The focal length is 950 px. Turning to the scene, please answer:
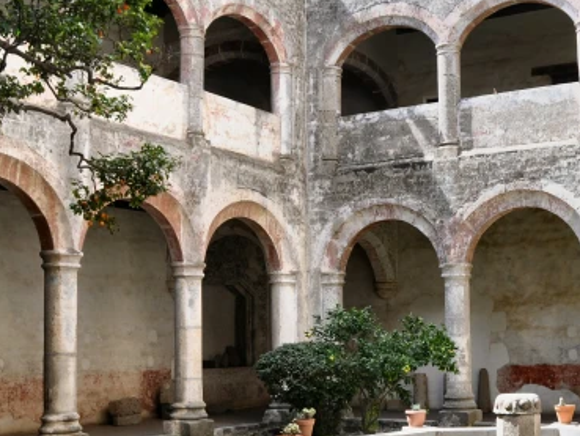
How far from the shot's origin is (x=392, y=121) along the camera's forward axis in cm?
1591

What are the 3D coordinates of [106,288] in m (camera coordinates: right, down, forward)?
(-3.14, 1.23, 16.90)

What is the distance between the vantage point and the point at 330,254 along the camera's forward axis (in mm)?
16062

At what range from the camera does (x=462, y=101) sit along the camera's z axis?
15330 millimetres

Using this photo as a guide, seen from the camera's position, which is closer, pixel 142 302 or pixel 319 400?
pixel 319 400

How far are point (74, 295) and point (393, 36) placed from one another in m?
9.73

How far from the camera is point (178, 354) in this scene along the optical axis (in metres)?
14.0

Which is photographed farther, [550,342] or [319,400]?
[550,342]

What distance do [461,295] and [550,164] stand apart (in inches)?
99.7

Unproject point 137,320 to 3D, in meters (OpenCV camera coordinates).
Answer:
(-2.69, 1.83, 17.39)

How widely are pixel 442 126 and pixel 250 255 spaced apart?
553 centimetres

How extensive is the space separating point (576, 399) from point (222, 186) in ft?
25.2

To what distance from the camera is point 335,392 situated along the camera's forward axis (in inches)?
508

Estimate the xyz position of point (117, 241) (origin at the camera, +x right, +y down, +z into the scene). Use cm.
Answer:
(-300, 42, 1720)

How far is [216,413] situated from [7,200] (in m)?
5.41

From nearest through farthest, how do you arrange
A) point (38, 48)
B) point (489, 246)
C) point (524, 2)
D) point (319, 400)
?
point (38, 48) < point (319, 400) < point (524, 2) < point (489, 246)

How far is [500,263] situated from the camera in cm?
1808

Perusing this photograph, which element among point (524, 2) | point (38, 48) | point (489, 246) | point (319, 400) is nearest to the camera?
point (38, 48)

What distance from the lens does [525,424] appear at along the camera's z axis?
7397 millimetres

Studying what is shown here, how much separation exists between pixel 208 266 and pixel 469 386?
254 inches

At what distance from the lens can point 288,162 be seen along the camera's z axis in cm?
1593

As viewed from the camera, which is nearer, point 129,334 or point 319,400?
point 319,400

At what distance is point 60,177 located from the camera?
490 inches
